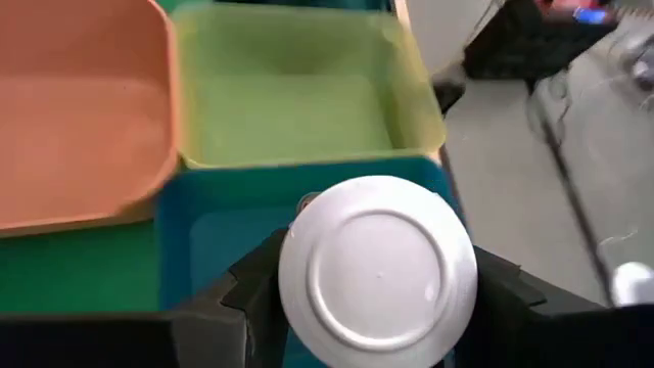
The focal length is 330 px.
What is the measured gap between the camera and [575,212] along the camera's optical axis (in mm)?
1429

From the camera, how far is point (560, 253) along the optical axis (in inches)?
52.37

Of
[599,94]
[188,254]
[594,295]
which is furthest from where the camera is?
[599,94]

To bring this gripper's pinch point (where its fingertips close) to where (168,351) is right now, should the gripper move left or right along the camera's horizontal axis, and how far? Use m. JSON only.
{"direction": "left", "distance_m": 0.030}

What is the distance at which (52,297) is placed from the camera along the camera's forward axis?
206mm

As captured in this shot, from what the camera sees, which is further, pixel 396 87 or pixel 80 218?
pixel 396 87

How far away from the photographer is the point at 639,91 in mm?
1895

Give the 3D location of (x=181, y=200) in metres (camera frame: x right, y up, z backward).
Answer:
(-0.093, -0.009, -0.205)

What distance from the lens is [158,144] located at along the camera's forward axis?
25.4cm

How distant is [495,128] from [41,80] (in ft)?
5.256

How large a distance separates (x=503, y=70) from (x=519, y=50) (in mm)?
128

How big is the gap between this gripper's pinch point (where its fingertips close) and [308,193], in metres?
0.140

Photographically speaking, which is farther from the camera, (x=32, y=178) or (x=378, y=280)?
(x=32, y=178)

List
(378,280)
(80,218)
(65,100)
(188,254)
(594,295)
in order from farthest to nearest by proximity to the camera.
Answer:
(594,295) → (65,100) → (188,254) → (80,218) → (378,280)

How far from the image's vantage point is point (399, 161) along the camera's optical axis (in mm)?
226

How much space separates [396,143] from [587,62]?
7.275ft

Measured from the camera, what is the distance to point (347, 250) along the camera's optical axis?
0.065 m

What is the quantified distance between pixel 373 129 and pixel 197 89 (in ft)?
0.513

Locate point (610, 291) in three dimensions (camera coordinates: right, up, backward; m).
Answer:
(1.123, -0.423, -1.315)

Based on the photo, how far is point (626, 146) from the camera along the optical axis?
1681 millimetres

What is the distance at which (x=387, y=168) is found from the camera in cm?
22.9

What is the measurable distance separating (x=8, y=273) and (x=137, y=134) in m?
0.118

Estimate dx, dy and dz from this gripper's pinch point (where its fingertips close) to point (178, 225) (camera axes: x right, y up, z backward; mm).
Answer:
(-105, -6, -96)

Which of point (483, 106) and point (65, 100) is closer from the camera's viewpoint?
point (65, 100)

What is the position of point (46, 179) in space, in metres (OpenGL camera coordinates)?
(-0.197, 0.005, -0.226)

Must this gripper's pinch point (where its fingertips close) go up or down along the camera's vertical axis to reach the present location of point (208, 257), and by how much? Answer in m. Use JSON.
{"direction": "down", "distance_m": 0.032}

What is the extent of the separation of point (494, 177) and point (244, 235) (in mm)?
1376
